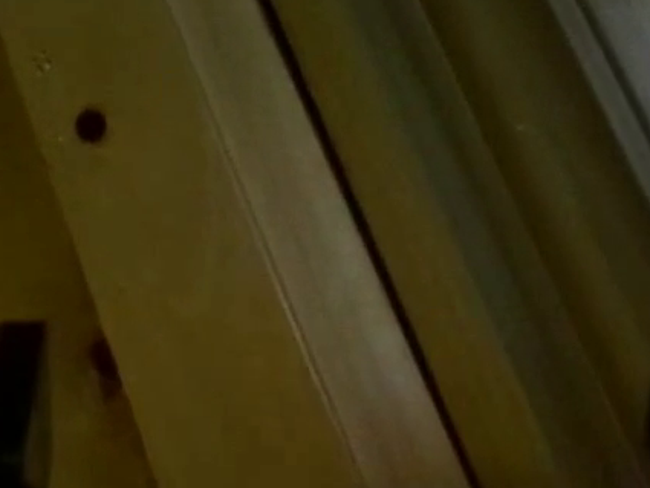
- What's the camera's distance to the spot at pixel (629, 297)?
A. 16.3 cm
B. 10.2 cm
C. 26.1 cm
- C
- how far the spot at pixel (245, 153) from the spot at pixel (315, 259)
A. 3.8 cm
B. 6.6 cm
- A
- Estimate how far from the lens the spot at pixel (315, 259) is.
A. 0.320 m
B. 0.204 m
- A
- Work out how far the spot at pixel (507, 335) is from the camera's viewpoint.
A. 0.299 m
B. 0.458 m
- A
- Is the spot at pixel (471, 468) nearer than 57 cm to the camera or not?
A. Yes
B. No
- A
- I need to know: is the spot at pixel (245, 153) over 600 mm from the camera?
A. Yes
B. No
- B
